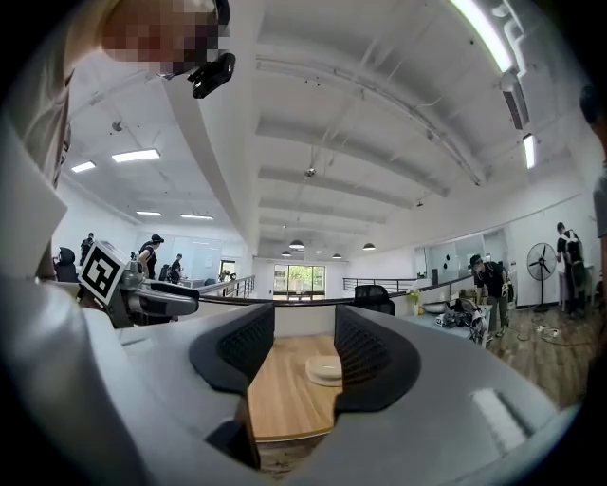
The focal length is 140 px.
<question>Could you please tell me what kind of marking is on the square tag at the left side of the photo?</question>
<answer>A black-and-white fiducial marker pattern</answer>
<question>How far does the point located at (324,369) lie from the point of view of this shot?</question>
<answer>Approx. 528 mm.</answer>
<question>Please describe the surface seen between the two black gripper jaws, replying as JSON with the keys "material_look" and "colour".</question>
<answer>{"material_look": "wood grain", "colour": "light brown"}</answer>
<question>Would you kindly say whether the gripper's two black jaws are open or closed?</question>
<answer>The gripper's two black jaws are open, with a gap between them.</answer>
